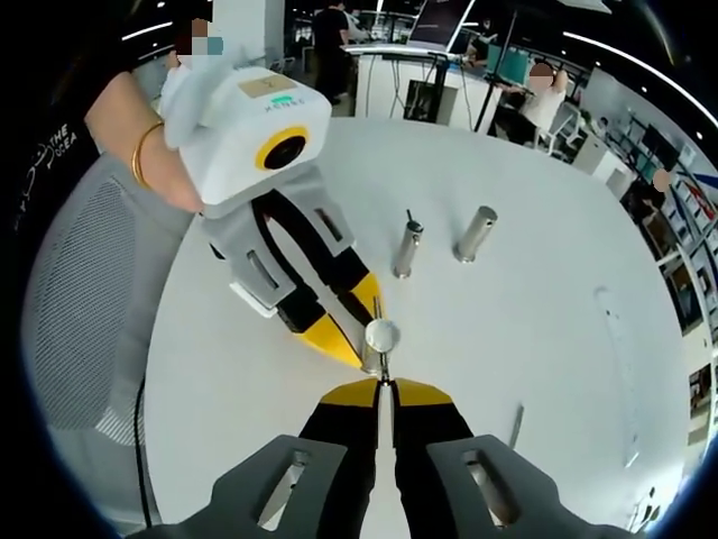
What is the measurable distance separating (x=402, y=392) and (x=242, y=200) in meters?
0.12

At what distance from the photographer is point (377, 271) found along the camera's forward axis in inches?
8.84

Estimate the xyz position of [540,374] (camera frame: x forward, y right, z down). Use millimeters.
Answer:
(176, 164, 98)

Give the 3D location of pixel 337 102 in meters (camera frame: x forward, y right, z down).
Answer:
(2.470, -0.462, -2.213)

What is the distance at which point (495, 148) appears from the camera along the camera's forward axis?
1.406 ft

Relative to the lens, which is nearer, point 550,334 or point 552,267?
point 550,334

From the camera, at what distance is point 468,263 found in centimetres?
24.0

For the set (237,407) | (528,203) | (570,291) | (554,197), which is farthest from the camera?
(554,197)

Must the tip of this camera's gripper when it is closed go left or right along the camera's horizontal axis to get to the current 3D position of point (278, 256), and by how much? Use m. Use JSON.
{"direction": "left", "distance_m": 0.058}

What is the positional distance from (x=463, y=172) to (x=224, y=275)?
0.37 m

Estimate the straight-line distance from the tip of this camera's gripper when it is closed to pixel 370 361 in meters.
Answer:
0.03

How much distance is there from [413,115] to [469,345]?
8.113 ft

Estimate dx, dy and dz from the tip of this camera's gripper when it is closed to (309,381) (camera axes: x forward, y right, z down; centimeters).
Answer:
(4.0, -5.3, 2.0)

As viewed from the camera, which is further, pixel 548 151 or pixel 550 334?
pixel 548 151

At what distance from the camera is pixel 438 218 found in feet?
0.90

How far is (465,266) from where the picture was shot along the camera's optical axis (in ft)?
0.78

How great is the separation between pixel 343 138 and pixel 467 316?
1.147ft

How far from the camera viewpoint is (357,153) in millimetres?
342

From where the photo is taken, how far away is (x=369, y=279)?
0.16 meters

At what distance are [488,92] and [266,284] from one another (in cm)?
184.7

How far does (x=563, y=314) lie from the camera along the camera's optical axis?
214 mm

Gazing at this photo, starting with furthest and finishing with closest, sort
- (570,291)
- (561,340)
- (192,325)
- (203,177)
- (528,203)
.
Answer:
(528,203), (570,291), (561,340), (192,325), (203,177)

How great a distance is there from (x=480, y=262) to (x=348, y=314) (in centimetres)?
15.4

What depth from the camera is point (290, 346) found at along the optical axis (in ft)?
0.59

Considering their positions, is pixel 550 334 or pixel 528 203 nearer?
pixel 550 334

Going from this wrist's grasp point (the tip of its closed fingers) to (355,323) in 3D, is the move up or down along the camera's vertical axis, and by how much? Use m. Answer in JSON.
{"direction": "up", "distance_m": 0.021}

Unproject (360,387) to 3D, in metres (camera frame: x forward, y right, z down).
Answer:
(0.100, -0.006, 0.052)
